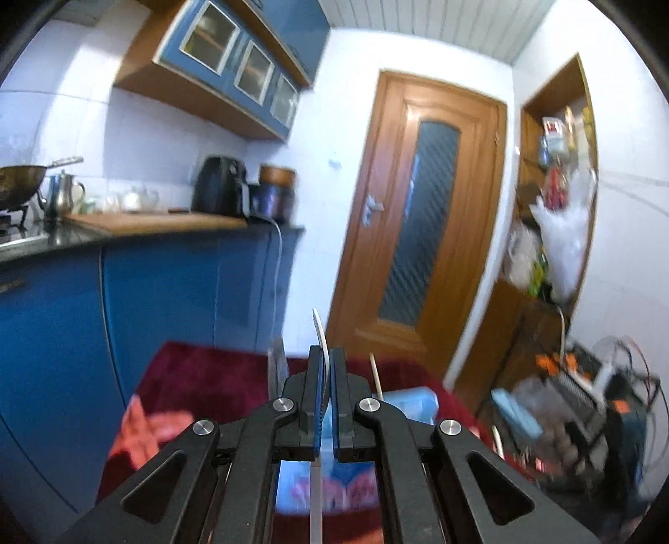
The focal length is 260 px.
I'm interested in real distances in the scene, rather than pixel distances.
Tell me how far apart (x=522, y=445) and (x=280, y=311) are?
57.94 inches

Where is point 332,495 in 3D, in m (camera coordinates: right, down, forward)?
(0.004, 0.206, 0.192)

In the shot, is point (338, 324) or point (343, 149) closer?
point (343, 149)

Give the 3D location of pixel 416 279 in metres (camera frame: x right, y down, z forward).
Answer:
(0.525, -0.035, 1.488)

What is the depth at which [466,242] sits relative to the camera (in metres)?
1.356

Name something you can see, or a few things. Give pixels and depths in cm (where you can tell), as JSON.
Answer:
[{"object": "wooden door", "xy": [422, 226], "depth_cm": 141.3}, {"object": "metal fork", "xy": [317, 498]}]

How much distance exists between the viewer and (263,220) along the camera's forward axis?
48.15 inches

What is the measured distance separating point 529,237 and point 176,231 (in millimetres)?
1467

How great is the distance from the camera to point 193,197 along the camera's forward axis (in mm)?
1054

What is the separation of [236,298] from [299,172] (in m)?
0.920

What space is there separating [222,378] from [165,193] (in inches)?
42.31

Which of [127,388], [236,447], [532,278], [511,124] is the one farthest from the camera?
[511,124]

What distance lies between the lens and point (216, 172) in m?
1.006

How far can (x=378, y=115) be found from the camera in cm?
131.5

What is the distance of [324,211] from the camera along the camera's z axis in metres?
1.529

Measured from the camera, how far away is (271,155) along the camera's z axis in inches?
59.94

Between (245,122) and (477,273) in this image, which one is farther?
(477,273)

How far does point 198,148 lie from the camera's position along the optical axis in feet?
3.693
